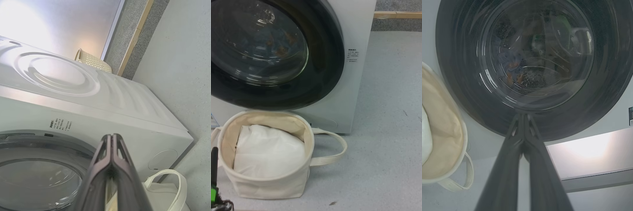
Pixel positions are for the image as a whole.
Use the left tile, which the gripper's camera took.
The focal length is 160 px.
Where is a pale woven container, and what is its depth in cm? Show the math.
Position in the image: (94, 59)
Opposite edges: (76, 53), (110, 66)
Apparent span = sqrt((110 - 76)^2 + (66 - 53)^2) = 36 px
Real span: about 24.1 cm
Distance from the camera = focal length * real span / apparent span = 160 * 24.1 / 36 = 107.1 cm
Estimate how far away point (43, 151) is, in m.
0.384
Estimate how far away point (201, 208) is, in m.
0.494
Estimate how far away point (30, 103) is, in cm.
35.6
